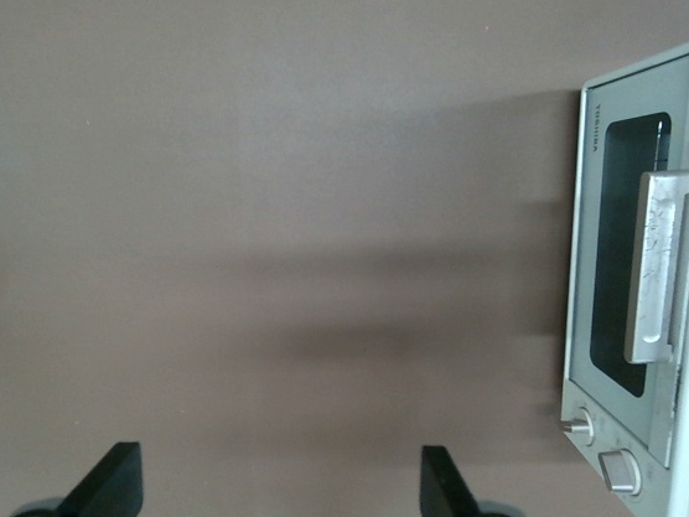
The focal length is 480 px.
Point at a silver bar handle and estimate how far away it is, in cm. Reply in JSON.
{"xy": [663, 189], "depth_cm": 31.4}
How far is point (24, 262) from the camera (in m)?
0.539
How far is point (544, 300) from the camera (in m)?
0.525
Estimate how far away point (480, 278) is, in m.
0.523
